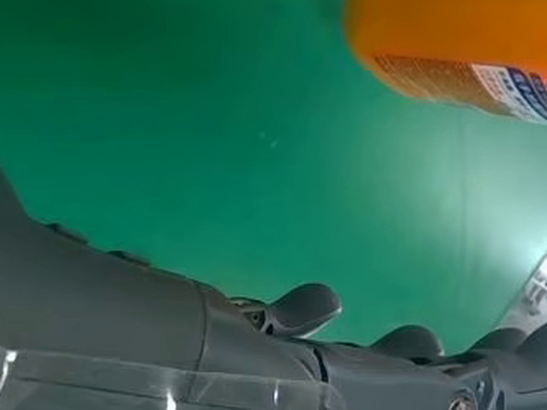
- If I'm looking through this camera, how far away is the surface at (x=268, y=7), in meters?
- 0.35m
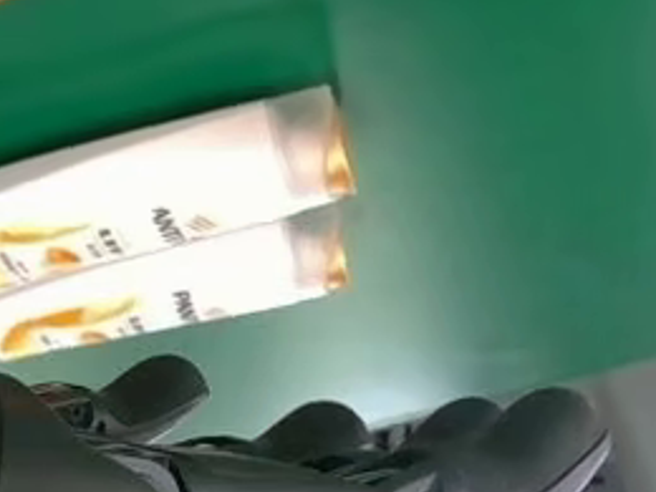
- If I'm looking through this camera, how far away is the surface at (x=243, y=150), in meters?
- 0.37m
